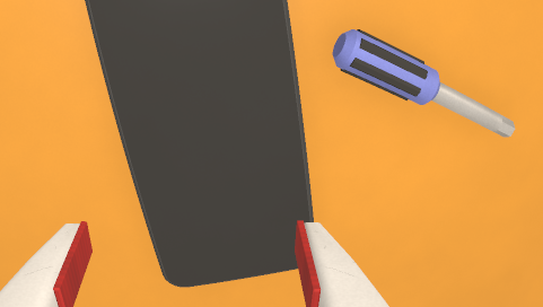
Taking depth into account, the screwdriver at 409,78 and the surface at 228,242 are 4 inches apart.
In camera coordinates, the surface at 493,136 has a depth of 9 inches.
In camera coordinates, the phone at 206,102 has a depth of 7 inches.
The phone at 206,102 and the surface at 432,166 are 4 inches apart.
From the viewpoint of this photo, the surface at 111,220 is 8 inches away.
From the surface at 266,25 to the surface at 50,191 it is 5 inches.
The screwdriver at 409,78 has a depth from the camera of 7 inches.
